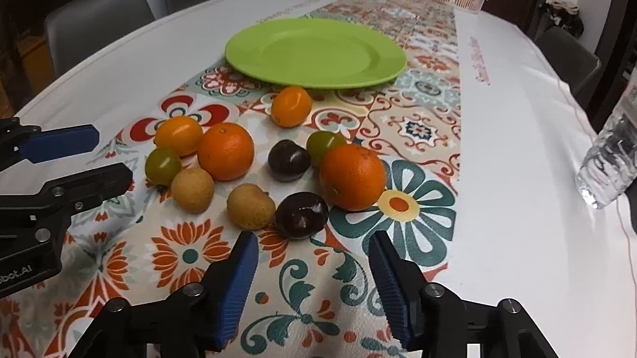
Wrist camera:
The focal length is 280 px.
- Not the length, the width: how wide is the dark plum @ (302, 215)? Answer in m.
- Side to side, the width of the dark plum @ (302, 215) is about 0.030 m.
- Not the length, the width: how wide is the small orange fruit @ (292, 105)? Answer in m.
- Side to side, the width of the small orange fruit @ (292, 105) is about 0.036 m.
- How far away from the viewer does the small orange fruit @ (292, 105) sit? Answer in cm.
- Seen from the camera, the small orange fruit @ (292, 105) lies at a depth of 21.3 cm.
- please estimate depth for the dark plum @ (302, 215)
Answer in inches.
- Seen from the camera, the dark plum @ (302, 215) lies at a depth of 5.8 in.
